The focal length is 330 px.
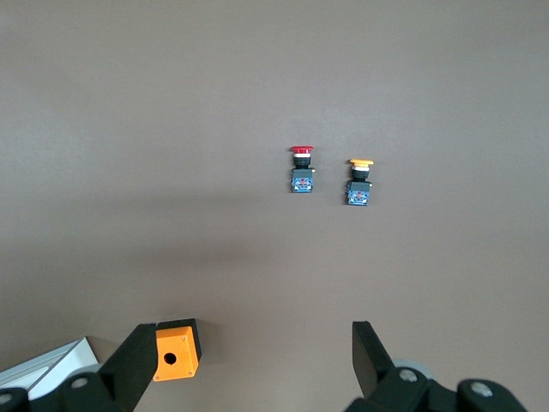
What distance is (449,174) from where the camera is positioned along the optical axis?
58.4 centimetres

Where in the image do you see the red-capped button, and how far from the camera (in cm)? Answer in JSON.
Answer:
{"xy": [300, 168], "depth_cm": 56.2}

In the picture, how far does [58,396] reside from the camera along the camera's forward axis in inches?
3.91

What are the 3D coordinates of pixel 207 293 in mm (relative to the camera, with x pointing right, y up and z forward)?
(-128, -161, 615)

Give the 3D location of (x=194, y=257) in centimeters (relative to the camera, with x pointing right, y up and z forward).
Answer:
(-15.0, -9.2, 60.5)

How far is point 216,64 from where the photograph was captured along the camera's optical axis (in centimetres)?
55.9

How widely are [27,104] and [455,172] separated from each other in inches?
29.75

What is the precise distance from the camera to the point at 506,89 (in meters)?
0.563

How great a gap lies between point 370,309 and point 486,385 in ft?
1.814

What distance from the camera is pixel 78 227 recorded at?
0.598 metres

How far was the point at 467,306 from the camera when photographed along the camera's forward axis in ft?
2.026

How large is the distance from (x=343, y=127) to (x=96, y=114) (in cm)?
42.8

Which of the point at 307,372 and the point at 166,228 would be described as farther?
the point at 307,372

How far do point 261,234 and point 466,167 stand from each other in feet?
1.253

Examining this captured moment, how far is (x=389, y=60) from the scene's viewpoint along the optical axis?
0.557 meters

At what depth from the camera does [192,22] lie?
21.61 inches

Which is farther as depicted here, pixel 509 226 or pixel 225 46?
pixel 509 226

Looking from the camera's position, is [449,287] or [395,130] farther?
[449,287]
